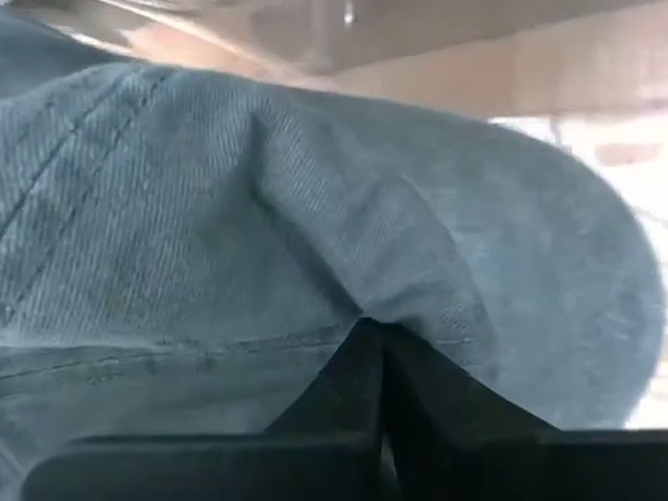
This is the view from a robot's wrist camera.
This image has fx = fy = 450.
### Tell me the distance between the camera and the grey cap at (231, 209).
A: 10 centimetres
B: 61 centimetres
C: 34 centimetres
D: 19 centimetres
A

### Depth estimate for the spot at (394, 294), please.
A: 10 centimetres
B: 18 centimetres
A

### Taking 6 centimetres as the threshold, is the spot at (3, 375) beyond it from the camera?
A: No
B: Yes
B

### Taking 4.2 centimetres as the threshold, is the spot at (199, 256) beyond it from the camera?
A: Yes
B: No
A

